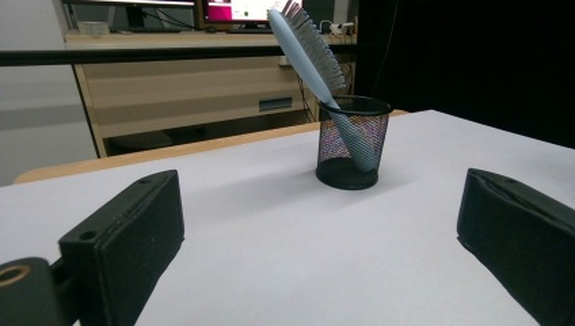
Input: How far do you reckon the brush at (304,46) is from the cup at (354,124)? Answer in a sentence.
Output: The real-world distance between the brush at (304,46) and the cup at (354,124) is approximately 9.8 cm.
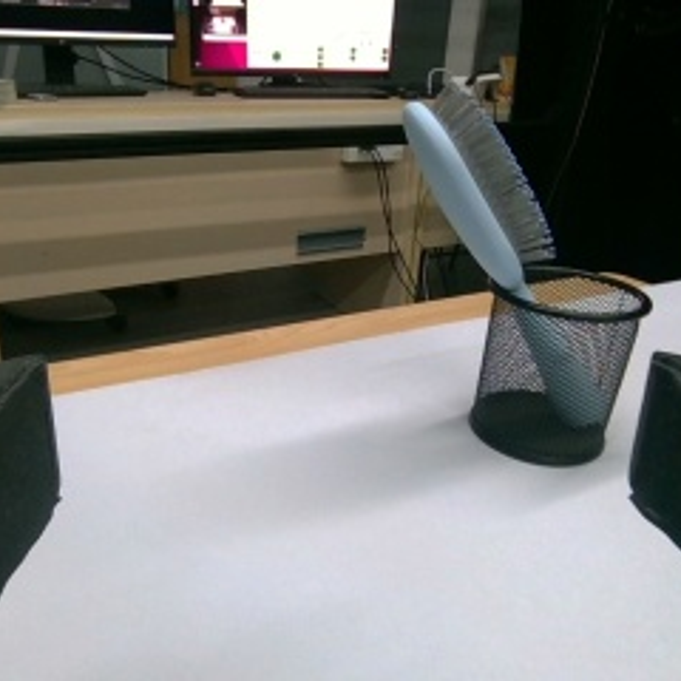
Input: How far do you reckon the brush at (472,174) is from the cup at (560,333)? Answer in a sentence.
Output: The real-world distance between the brush at (472,174) and the cup at (560,333) is approximately 9.8 cm.
